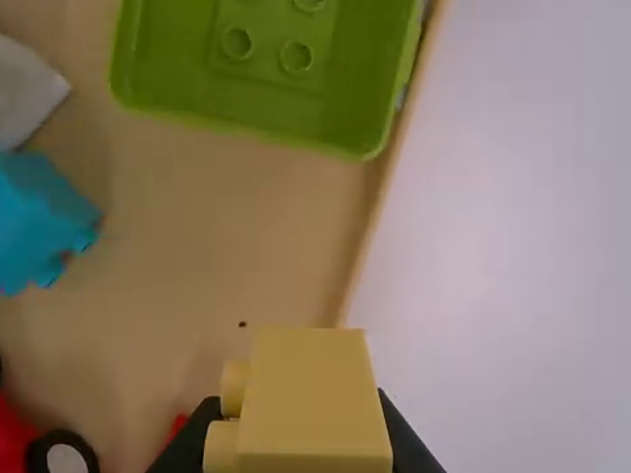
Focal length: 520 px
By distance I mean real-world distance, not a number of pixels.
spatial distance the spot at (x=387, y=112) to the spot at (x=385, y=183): 1.7 in
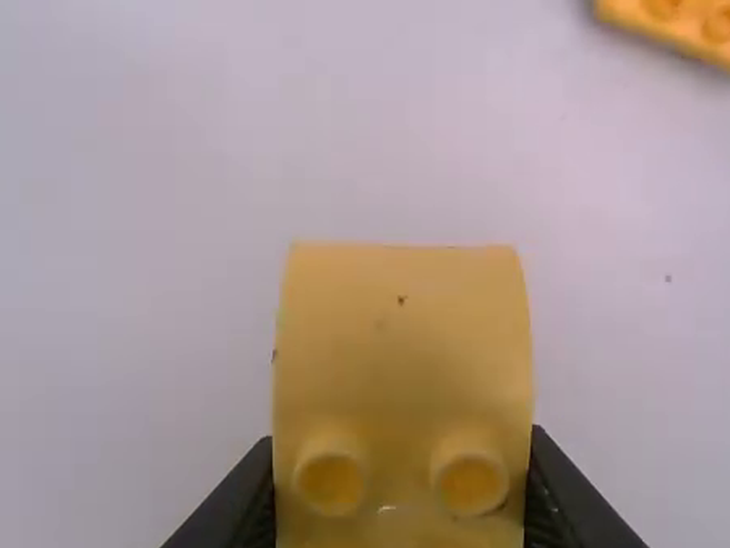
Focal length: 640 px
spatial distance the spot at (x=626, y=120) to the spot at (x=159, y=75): 5.9 in
